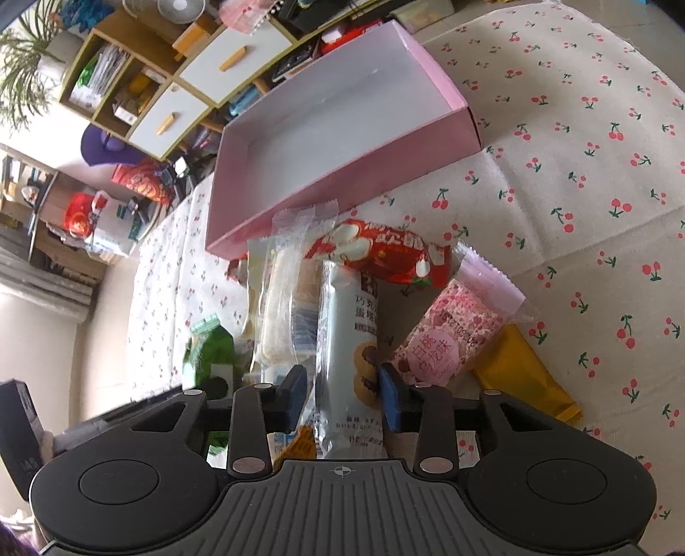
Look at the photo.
proximity winner point <151, 350> vs point <531, 356> - point <531, 356>
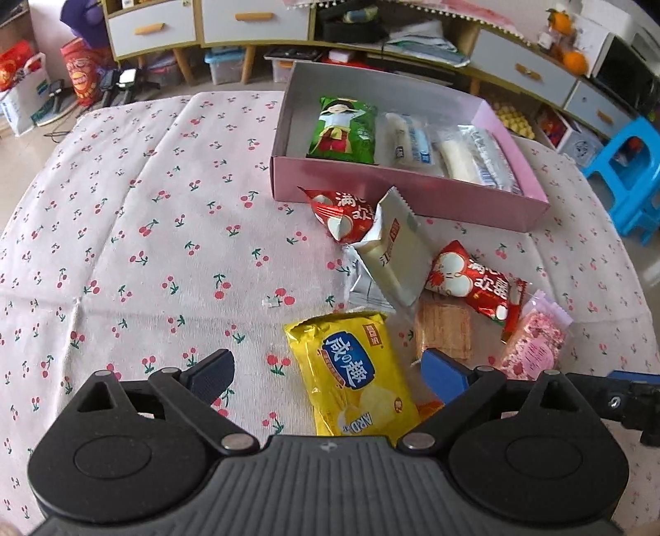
proximity winner point <446, 256> vs point <106, 114> - point <446, 256>
